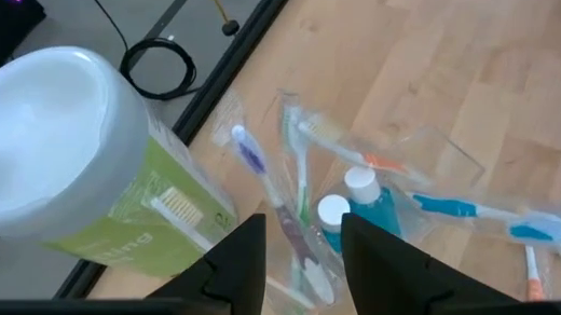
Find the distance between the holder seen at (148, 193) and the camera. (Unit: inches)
Depth: 7.4 in.
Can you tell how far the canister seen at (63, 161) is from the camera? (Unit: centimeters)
Depth: 15.3 cm.
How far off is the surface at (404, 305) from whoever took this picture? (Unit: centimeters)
I'd estimate 6.6 cm.
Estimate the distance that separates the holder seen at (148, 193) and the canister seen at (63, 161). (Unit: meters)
Best guess: 0.048 m.
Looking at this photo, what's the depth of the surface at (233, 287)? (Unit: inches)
2.4 in, roughly.
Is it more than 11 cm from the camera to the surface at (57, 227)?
Yes
